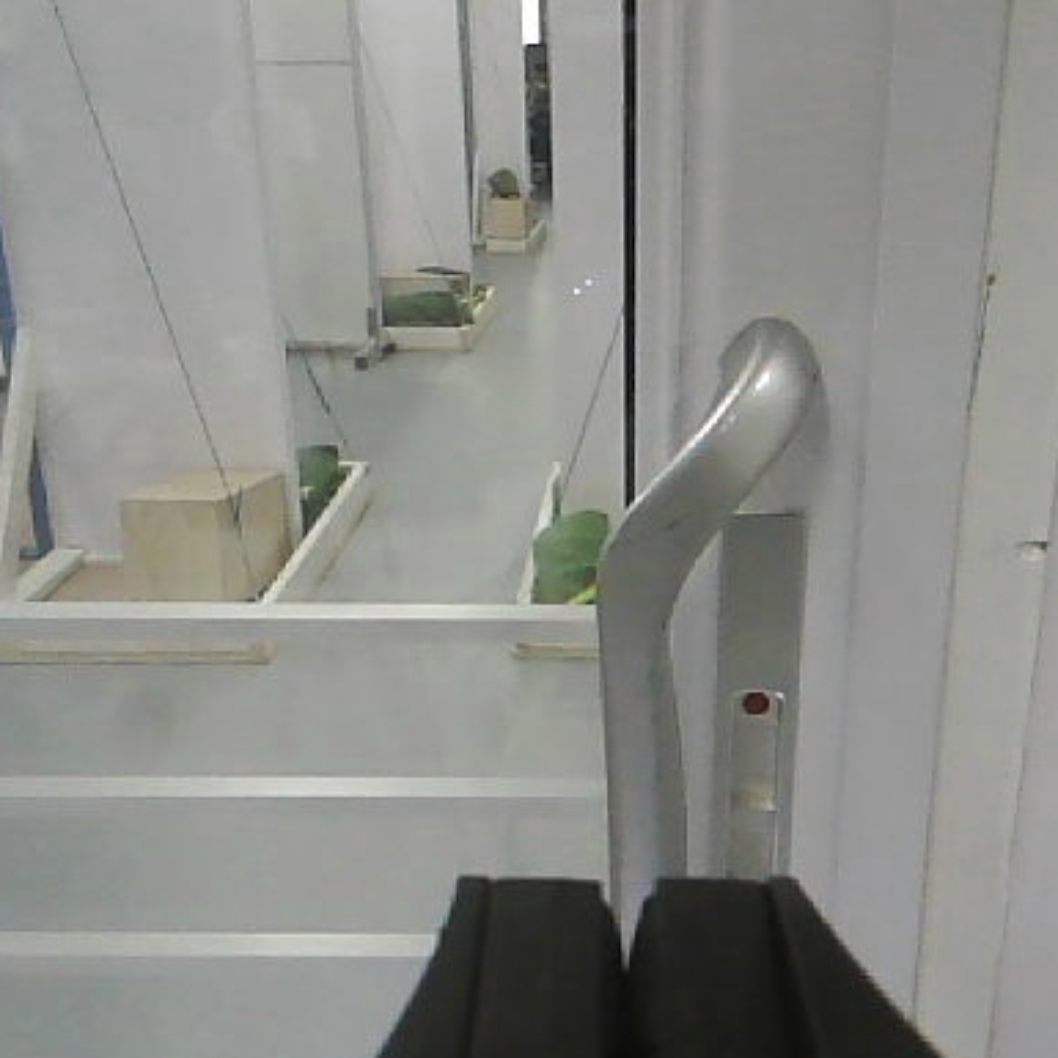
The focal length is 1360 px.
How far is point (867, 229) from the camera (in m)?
0.398
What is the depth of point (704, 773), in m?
0.463
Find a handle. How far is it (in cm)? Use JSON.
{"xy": [641, 622], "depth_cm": 37.4}
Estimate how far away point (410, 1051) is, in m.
0.093
